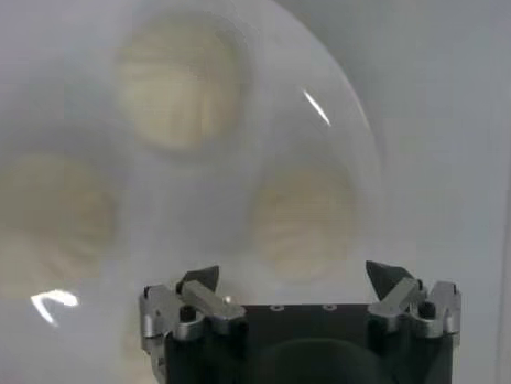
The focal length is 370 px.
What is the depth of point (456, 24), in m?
0.325
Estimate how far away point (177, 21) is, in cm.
23.6
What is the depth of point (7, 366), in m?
0.221
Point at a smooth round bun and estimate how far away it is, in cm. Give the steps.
Position in the image: (31, 215)
Endpoints: (3, 167), (59, 287)
Size in pixels = √((59 − 3)² + (287 − 167)²) = 132 px
Physical size ≈ 8.0 cm
Distance from the camera = focal length × physical size / size in pixels = 370 × 8.0 / 132 = 22.4 cm
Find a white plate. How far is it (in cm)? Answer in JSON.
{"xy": [19, 52], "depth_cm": 21.2}
